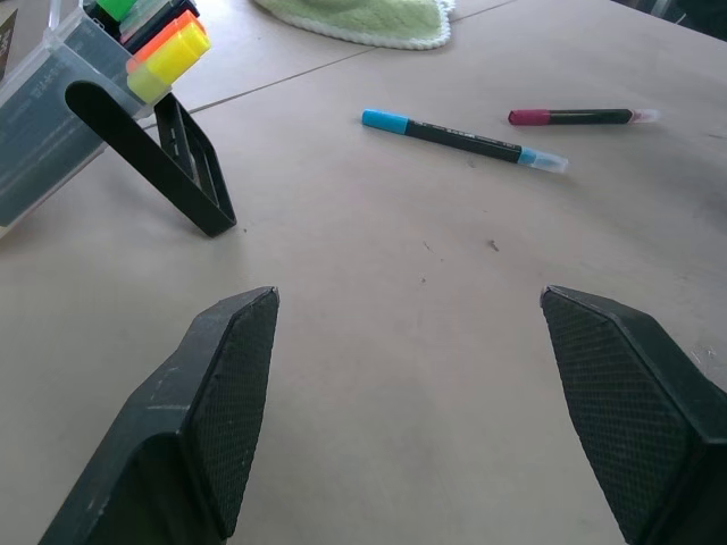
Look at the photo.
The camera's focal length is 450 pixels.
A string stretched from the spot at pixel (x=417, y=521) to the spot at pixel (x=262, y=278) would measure 0.12 metres.
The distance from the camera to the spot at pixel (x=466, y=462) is 0.16 metres.
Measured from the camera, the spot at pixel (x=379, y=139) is 0.29 metres away.
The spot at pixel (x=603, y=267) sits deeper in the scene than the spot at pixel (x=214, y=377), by 0.17 metres.
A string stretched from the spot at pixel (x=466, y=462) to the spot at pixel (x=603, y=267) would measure 0.14 metres.
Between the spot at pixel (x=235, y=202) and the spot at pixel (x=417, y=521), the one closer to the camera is the spot at pixel (x=417, y=521).
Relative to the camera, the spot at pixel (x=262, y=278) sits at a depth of 0.20 metres.
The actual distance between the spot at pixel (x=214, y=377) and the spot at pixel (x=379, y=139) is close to 0.25 metres.
